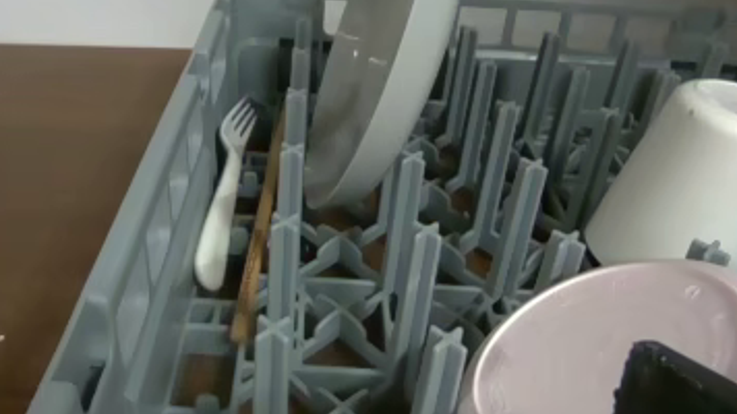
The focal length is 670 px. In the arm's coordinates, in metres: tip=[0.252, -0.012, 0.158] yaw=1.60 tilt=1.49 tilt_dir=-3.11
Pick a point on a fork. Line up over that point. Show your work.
Fork: at (224, 222)
Going straight down, the gripper lands: below the image
Gap right in the image ≈ -0.035 m
Gap up in the image ≈ 0.216 m
Image right, in the arm's axes = (cos(yaw), sin(yaw)) = (cos(1.60), sin(1.60)) = (-0.029, 1.000)
Image up, in the arm's axes = (-sin(yaw), cos(yaw)) = (-1.000, -0.029)
Move = gap right × image right + gap up × image up = -0.035 × (-0.029, 1.000) + 0.216 × (-1.000, -0.029) = (-0.215, -0.041) m
New position = tip + move = (0.252, -0.012) + (-0.215, -0.041) = (0.037, -0.053) m
Distance to move = √((-0.215)² + (-0.041)²) = 0.219 m
Lined up before moving (within 0.02 m)? 0.219 ≥ 0.02, so no
